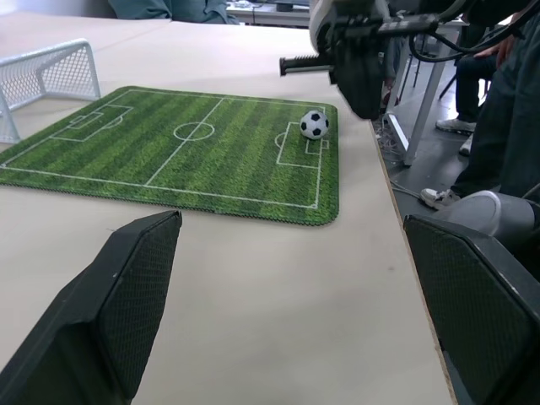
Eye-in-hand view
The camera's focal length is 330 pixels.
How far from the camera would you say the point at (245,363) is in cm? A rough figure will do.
Depth: 12cm.
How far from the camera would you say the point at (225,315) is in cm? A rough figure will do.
Depth: 14cm.
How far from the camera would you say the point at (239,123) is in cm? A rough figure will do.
Depth: 29cm.
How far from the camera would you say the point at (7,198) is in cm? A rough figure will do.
Depth: 20cm.
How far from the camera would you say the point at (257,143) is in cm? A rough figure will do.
Depth: 26cm.
